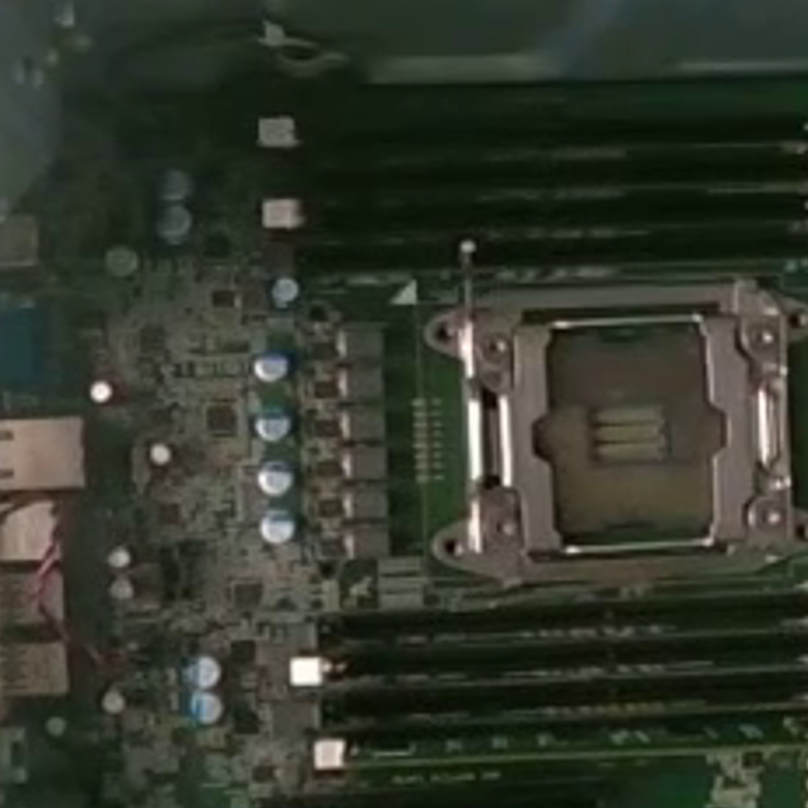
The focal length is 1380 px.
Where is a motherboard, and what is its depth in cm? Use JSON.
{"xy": [606, 477], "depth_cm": 35.8}
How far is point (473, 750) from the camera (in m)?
0.36
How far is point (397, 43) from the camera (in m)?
0.32
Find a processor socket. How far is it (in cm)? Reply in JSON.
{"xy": [631, 407], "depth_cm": 35.8}
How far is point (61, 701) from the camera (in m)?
0.35
